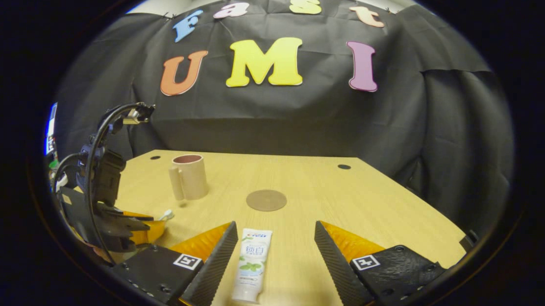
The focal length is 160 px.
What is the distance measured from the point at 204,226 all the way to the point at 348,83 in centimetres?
76.7

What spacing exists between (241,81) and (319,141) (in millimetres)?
487

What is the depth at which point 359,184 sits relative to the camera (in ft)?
1.434

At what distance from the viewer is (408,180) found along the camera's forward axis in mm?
633

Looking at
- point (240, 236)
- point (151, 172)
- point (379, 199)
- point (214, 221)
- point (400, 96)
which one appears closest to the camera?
point (240, 236)

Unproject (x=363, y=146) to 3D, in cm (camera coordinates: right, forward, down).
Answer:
(44.4, 67.0, -3.7)

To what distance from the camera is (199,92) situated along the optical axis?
670 mm

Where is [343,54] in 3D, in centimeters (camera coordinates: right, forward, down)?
(32.7, 53.4, -53.3)

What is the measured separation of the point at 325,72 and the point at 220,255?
0.751m

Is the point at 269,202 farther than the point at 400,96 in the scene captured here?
No

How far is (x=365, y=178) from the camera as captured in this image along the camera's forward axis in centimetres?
47.2

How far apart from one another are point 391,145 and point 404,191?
364 mm

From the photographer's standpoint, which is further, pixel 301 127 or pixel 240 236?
pixel 301 127

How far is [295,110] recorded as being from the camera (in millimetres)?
650

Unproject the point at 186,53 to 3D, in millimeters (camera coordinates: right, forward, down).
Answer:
(-527, 636, -682)

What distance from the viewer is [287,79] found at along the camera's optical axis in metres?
0.624

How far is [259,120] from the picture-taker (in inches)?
26.73

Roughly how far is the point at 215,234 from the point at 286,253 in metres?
0.150

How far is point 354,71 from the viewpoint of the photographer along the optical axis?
54.5cm

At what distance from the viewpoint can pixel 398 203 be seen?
0.301m

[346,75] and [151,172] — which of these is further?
[346,75]

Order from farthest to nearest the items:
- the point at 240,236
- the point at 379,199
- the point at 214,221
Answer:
the point at 379,199
the point at 214,221
the point at 240,236

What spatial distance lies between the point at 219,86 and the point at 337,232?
0.774 metres
